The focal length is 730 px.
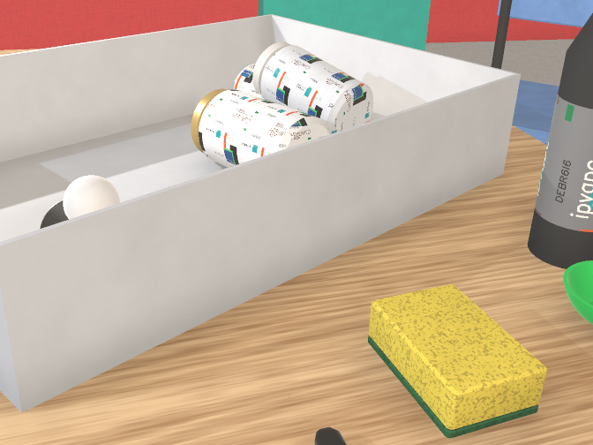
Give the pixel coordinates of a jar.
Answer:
(249, 127)

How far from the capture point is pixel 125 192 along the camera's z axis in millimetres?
764

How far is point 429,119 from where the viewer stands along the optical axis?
27.52 inches

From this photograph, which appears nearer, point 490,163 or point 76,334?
point 76,334

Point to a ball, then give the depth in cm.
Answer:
(89, 196), 55.1 cm

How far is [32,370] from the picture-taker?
0.463 m

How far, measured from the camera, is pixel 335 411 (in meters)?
0.478

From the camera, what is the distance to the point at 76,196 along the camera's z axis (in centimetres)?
55.1

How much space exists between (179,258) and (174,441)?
5.15 inches

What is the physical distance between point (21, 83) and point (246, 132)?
0.266 metres

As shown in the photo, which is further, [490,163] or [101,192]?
[490,163]

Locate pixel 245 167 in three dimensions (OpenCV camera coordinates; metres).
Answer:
(-0.038, -0.041, 0.539)

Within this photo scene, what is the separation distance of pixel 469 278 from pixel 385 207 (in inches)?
4.32

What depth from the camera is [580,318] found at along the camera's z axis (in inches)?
23.10

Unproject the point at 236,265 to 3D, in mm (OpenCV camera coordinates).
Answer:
(-47, 33, 569)

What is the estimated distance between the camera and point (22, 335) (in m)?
0.449

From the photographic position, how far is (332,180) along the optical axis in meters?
0.621

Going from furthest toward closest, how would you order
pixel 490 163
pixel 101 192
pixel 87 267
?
pixel 490 163 → pixel 101 192 → pixel 87 267

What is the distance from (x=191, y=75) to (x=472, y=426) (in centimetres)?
66.1
